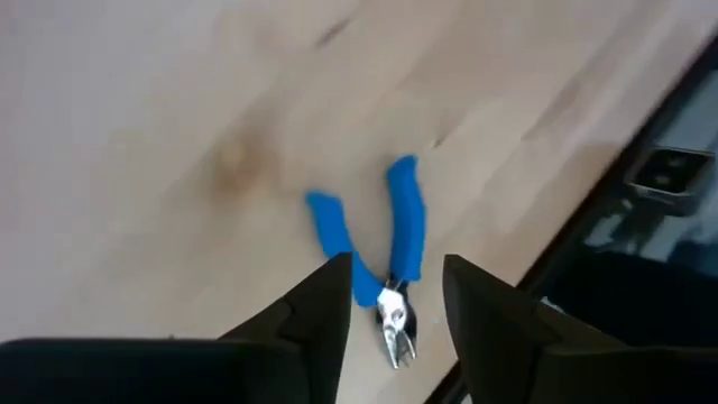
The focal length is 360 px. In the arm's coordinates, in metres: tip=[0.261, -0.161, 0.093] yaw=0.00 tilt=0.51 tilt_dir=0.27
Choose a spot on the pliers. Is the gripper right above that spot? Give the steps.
Pliers: at (406, 245)
Where the gripper would land: (291, 205)
Offset right in the picture ≈ 0.069 m
Offset up in the picture ≈ -0.031 m
Picture right, in the arm's axes = (cos(yaw), sin(yaw)) = (cos(0.00), sin(0.00)) = (1.000, 0.000)
Picture up, in the arm's axes = (-sin(yaw), cos(yaw)) = (0.000, 1.000)
Move = offset right × picture right + offset up × picture up = 0.069 × (1.000, 0.000) + (-0.031) × (0.000, 1.000) = (0.069, -0.031) m
Goal = tip + move = (0.261, -0.161) + (0.069, -0.031) = (0.330, -0.192) m
Distance to move = √(0.069² + (-0.031)²) = 0.076 m
Lined up (within 0.02 m)? 0.076 ≥ 0.02, so no
